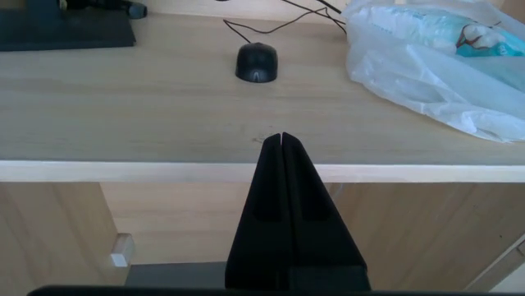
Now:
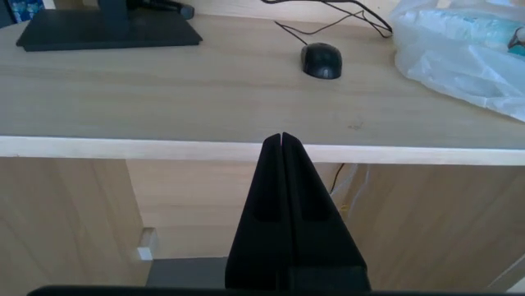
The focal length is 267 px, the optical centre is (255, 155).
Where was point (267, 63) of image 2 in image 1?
[199, 66]
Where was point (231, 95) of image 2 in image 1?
[141, 103]
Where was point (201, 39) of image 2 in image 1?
[134, 40]
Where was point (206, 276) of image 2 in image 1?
[184, 282]
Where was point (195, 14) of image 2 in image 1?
[148, 13]
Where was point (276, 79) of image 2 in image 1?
[200, 84]
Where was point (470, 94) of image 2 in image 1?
[410, 99]
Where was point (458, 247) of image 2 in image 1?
[425, 258]
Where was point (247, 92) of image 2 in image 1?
[160, 99]
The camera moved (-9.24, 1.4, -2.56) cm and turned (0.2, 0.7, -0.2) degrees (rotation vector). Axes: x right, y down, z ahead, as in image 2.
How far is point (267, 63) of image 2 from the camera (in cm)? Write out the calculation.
Same point in image 1: (199, 66)
Lens distortion: small
Corrected for the turn = (199, 66) rotated by (-0.2, -0.7, 0.2) degrees = (196, 67)
Shift in x = 196 - 267 = -71 px
Pixels from centre = 196 - 255 = -59 px
Depth = (focal length * move right - pixels from centre * move ahead) / shift = (267 * (-9.24) - (-59) * (-2.56)) / (-71) = (-2467.08 - 151.04) / (-71) = -2618.12 / (-71) = 36.9 cm
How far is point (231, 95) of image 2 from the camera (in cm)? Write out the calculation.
Same point in image 1: (141, 103)
Lens distortion: small
Corrected for the turn = (141, 103) rotated by (-0.2, -0.7, 0.2) degrees = (137, 103)
Shift in x = 137 - 231 = -94 px
Pixels from centre = 137 - 255 = -118 px
Depth = (focal length * move right - pixels from centre * move ahead) / shift = (267 * (-9.24) - (-118) * (-2.56)) / (-94) = (-2467.08 - 302.08) / (-94) = -2769.16 / (-94) = 29.5 cm
